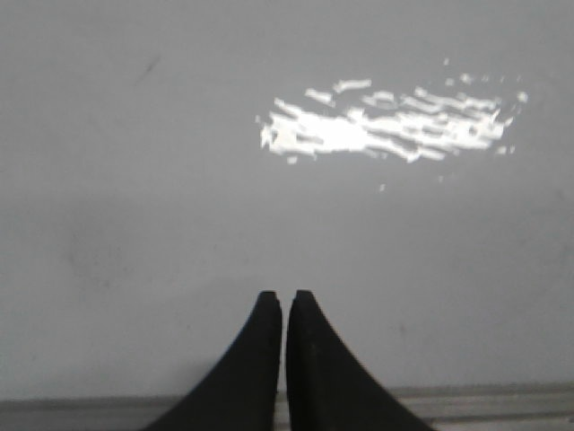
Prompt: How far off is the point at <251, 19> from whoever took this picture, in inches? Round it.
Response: Roughly 8 in from the viewpoint.

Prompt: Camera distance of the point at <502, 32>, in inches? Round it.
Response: 8 in.

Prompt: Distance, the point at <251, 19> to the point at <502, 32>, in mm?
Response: Around 113 mm, point to point.

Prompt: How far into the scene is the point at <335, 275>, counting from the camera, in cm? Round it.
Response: 17 cm, roughly.

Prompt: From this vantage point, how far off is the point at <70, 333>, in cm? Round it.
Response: Its depth is about 17 cm.

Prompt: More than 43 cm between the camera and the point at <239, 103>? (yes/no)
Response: no

